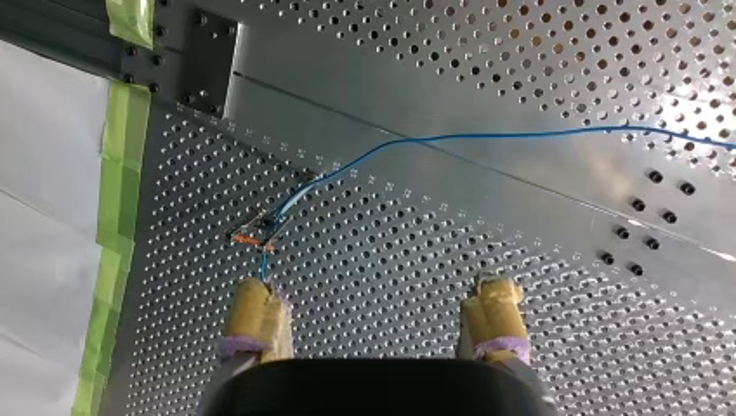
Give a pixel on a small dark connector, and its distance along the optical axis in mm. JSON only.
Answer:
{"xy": [259, 231], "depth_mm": 595}

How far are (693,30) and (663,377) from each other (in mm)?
346

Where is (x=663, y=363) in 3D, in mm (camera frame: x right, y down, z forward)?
(306, 146, 546)

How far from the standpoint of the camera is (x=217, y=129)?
558mm

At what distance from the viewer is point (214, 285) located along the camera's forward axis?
2.092ft

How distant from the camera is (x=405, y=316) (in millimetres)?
595

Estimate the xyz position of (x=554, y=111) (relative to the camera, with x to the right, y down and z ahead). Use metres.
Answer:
(0.168, -0.101, 0.478)

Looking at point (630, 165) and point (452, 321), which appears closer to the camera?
point (630, 165)

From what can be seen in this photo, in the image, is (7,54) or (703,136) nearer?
(703,136)

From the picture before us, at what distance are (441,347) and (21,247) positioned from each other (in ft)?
1.837

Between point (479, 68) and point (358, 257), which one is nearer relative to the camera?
point (479, 68)

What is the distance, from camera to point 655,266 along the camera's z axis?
510mm

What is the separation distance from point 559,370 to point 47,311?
670 millimetres

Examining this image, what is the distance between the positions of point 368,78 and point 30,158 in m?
0.431

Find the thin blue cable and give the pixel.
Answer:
(486,136)

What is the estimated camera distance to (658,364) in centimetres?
54.8

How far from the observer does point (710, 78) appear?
0.440 m

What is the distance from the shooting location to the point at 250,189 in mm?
577

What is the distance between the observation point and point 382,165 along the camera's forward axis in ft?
1.750
